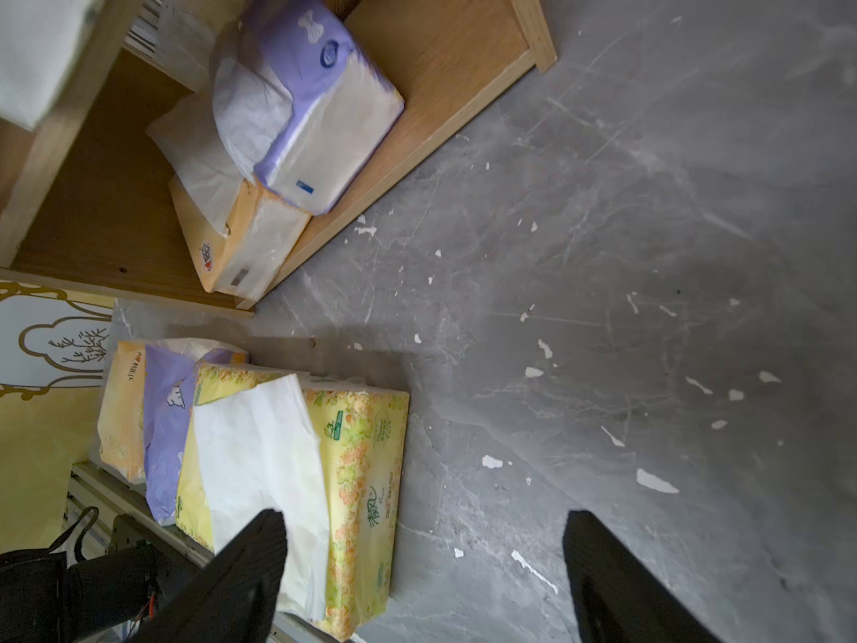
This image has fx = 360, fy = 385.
If only the gripper can be moved, which way, left or right, should it go in the camera image to line up with the tan pack near (245, 245)? Left.
With columns numbered from the right edge, is the column shift that would bring the tan pack near (245, 245) to the centre negative or positive? Negative.
